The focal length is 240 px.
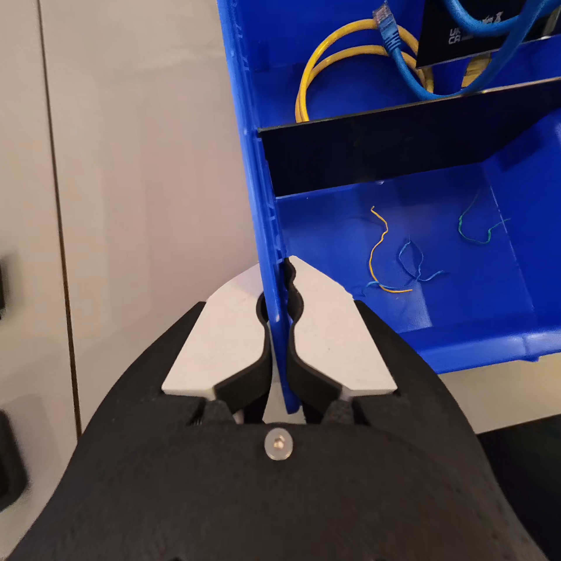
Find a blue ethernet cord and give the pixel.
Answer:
(404, 71)

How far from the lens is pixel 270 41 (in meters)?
0.207

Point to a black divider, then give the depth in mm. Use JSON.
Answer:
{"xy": [394, 145], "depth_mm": 163}

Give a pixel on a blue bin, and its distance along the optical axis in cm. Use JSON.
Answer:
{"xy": [261, 182], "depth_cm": 12.1}

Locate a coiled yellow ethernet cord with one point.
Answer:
(306, 79)

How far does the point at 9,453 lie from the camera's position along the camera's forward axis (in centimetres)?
18.3

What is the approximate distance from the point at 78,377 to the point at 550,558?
0.415 m

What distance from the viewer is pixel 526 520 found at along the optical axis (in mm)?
203

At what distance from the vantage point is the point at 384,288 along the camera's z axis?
7.58 inches

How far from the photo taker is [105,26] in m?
0.240

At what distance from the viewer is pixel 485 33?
137mm

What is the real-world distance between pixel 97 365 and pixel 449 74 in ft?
1.229

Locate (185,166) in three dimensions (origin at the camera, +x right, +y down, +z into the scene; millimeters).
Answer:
(-87, -105, 216)

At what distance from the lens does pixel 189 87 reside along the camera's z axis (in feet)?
0.746

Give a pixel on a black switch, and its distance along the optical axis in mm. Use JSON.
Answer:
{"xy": [455, 39], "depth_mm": 158}

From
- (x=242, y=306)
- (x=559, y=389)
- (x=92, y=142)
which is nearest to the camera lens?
(x=242, y=306)

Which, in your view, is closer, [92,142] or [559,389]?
[559,389]

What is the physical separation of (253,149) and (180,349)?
0.102 metres

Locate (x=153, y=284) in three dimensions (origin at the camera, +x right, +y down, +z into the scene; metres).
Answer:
(-0.108, 0.003, 0.201)

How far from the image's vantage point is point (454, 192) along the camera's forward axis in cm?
20.3

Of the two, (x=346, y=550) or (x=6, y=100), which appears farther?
(x=6, y=100)

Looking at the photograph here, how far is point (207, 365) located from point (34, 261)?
9.73 inches
